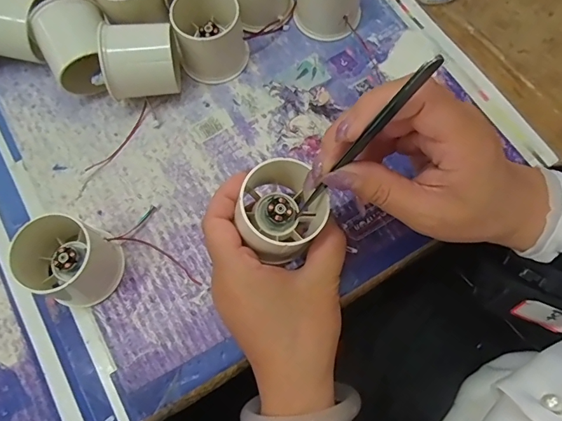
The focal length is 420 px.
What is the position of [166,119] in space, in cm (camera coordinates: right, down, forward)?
(-9.2, -7.4, 34.3)

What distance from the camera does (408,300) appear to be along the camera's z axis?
0.313m

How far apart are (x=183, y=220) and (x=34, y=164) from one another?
0.423 feet

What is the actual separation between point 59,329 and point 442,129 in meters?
0.275

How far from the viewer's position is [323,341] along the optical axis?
0.236 m

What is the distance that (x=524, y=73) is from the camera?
0.346 metres

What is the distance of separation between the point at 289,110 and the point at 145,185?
128 mm

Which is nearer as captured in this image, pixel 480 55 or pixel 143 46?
pixel 143 46

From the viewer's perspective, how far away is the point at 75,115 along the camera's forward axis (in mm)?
345

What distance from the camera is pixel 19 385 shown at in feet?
0.923

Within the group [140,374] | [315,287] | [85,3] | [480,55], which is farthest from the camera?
[480,55]

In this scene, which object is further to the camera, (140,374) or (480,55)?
(480,55)

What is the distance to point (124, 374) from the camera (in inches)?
11.19

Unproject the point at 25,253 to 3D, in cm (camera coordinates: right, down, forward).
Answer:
(-16.1, 2.7, 26.6)

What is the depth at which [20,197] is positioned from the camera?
32.6 centimetres

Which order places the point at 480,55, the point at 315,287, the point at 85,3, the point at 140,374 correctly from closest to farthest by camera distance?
the point at 315,287, the point at 140,374, the point at 85,3, the point at 480,55

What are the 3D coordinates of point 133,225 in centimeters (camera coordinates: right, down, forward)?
(-11.0, 1.1, 31.5)

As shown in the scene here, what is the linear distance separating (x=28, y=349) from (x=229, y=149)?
0.200m

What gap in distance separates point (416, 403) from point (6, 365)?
27.6 centimetres

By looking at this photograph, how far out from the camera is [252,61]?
35.6cm

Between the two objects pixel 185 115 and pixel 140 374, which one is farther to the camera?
pixel 185 115

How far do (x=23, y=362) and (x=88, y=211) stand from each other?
112 mm

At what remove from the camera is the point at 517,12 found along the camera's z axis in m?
0.366
